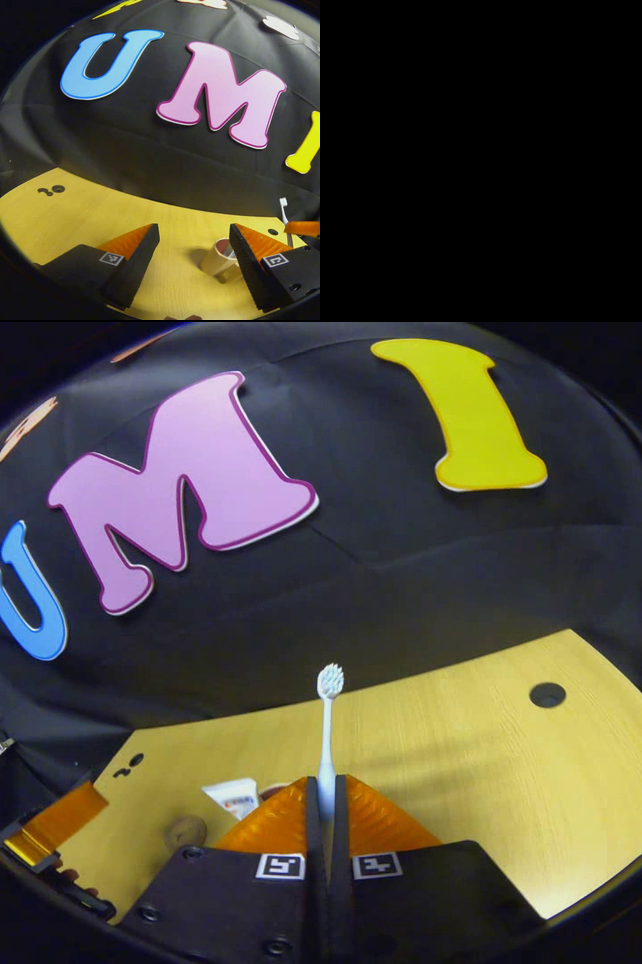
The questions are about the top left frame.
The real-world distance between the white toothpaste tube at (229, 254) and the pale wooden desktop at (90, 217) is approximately 14.2 inches.
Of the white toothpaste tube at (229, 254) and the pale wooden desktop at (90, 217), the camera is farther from the pale wooden desktop.
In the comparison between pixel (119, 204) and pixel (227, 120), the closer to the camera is pixel (227, 120).
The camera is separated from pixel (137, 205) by 18.3 inches.
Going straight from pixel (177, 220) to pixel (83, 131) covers 18.2 inches.
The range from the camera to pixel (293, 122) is 12.5 inches.
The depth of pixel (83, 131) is 17.1 inches.
